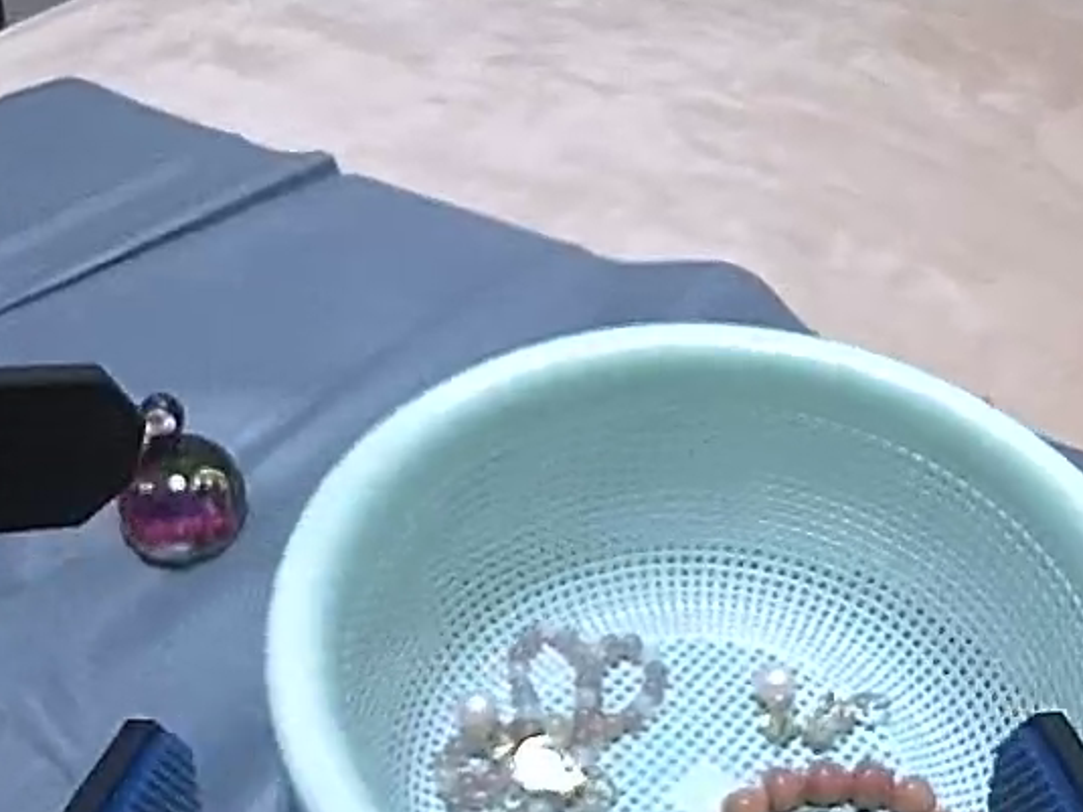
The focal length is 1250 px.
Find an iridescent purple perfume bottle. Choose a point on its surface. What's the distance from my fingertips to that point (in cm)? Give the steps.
Where the fingertips would meet: at (586, 755), depth ≈ 12.9 cm
Iridescent purple perfume bottle: at (181, 503), depth ≈ 38.1 cm
Ahead = object depth − fingertip depth = 38.1 − 12.9 = 25.2 cm
Right of the fingertips ≈ -12.6 cm
Down from the fingertips ≈ -0.8 cm
Straight-line distance = √(ahead² + right² + down²) = √(25.2² + (-12.6)² + (-0.8)²) = 28.2 cm
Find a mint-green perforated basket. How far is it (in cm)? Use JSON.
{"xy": [721, 495], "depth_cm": 35.8}
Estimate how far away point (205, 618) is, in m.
0.363
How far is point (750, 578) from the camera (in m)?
0.363
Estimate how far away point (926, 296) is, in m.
0.526
